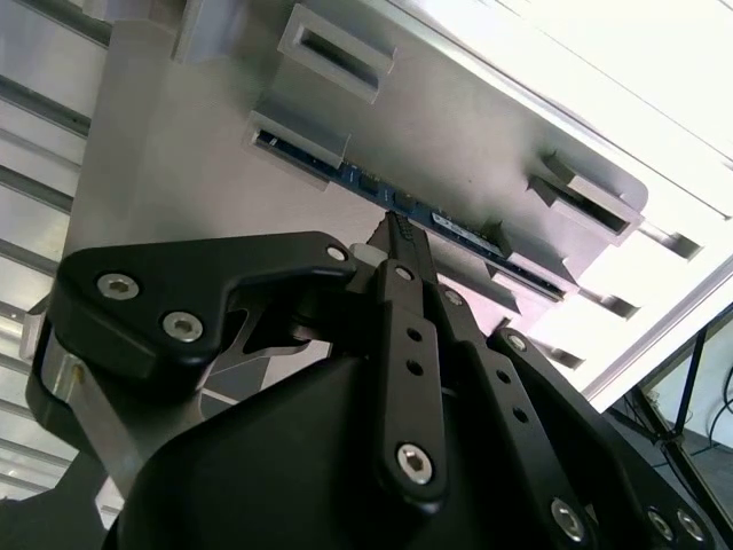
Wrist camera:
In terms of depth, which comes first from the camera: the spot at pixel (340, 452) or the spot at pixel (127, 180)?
the spot at pixel (340, 452)

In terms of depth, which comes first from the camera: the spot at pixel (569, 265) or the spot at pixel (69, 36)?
the spot at pixel (69, 36)

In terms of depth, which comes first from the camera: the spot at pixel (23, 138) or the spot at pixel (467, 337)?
the spot at pixel (467, 337)

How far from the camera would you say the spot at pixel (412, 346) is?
9.2 cm

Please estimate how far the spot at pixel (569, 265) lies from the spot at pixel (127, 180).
20.0 cm

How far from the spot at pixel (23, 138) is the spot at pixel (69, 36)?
5.2 cm

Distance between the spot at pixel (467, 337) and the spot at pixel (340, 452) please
5.2 cm

